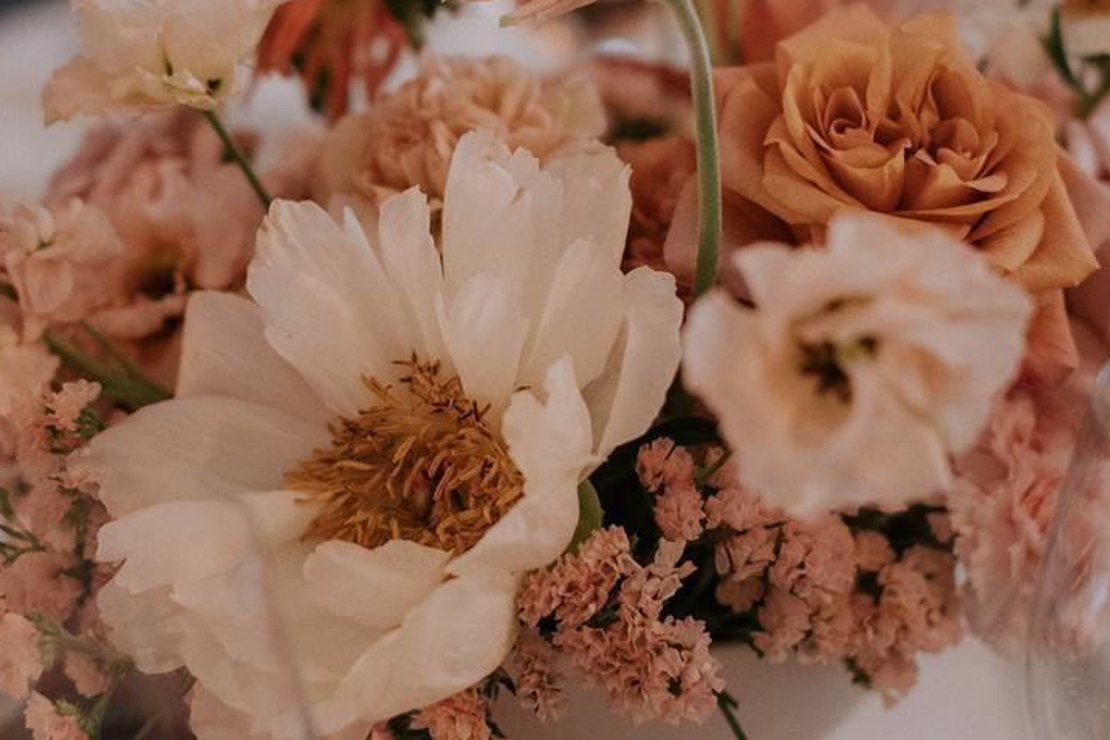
- longest extent of the orange rose: 3.5 inches
- estimated depth of the green flower stem at (703, 130): 18.1 inches
